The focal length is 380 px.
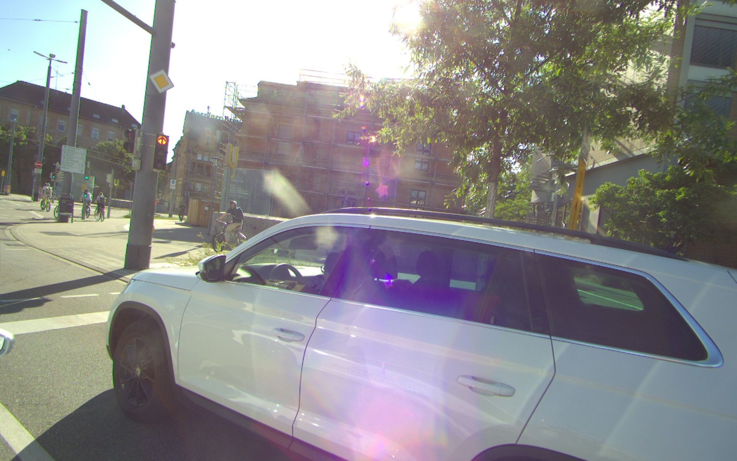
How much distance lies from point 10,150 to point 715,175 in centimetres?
8251

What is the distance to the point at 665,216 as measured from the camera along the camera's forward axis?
1766 cm

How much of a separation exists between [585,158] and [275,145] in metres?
31.8

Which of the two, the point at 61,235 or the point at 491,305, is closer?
the point at 491,305

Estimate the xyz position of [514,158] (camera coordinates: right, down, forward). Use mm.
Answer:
(1903, -1049, 4994)

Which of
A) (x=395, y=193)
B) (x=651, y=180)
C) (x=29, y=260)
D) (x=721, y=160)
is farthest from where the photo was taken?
(x=395, y=193)

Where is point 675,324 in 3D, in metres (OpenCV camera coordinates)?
(1.13, 0.30, 1.40)

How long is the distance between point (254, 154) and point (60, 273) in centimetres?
2675

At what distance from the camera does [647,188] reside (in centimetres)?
1952

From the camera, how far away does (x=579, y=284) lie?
1.61 meters

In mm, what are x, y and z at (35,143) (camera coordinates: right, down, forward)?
(-61200, -17090, 69179)

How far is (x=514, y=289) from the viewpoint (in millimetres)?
1708

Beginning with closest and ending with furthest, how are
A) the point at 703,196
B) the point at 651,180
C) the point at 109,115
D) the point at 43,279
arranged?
the point at 43,279 < the point at 703,196 < the point at 651,180 < the point at 109,115

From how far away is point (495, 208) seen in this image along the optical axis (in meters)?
4.75

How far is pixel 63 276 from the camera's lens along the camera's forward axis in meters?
7.55

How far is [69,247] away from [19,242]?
1.48 m

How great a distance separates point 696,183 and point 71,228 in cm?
2849

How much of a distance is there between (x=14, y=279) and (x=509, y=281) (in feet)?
27.6

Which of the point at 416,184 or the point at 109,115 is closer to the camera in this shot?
the point at 416,184

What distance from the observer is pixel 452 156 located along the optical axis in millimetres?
5034

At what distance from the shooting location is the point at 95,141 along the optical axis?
7516 cm

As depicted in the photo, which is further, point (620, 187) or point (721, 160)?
point (620, 187)

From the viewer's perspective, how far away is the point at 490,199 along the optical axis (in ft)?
18.1
